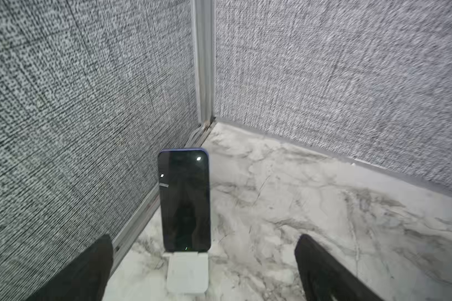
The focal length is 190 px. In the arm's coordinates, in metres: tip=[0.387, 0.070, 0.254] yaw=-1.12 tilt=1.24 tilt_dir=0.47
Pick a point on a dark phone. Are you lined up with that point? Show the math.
Dark phone: at (184, 199)
Where the gripper would land if it went straight down: below the picture
Error right in the picture ≈ -0.029 m
Error up in the picture ≈ 0.098 m
Picture right, in the arm's axes = (cos(yaw), sin(yaw)) = (cos(-1.12), sin(-1.12)) = (0.436, -0.900)
Picture up, in the arm's axes = (-sin(yaw), cos(yaw)) = (0.900, 0.436)
Move = error right × picture right + error up × picture up = -0.029 × (0.436, -0.900) + 0.098 × (0.900, 0.436) = (0.076, 0.069) m
Goal = tip + move = (0.387, 0.070) + (0.076, 0.069) = (0.463, 0.139) m
Distance to move = √(0.076² + 0.069²) = 0.103 m
Lined up (within 0.02 m)? 0.103 ≥ 0.02, so no
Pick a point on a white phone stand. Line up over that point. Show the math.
White phone stand: at (187, 273)
Where the gripper would land if it went straight down: below the picture
Error right in the picture ≈ -0.034 m
Error up in the picture ≈ 0.035 m
Picture right, in the arm's axes = (cos(yaw), sin(yaw)) = (cos(-1.12), sin(-1.12)) = (0.436, -0.900)
Picture up, in the arm's axes = (-sin(yaw), cos(yaw)) = (0.900, 0.436)
Move = error right × picture right + error up × picture up = -0.034 × (0.436, -0.900) + 0.035 × (0.900, 0.436) = (0.017, 0.046) m
Goal = tip + move = (0.387, 0.070) + (0.017, 0.046) = (0.404, 0.116) m
Distance to move = √(0.017² + 0.046²) = 0.049 m
Already lined up (within 0.02 m)? 0.049 ≥ 0.02, so no
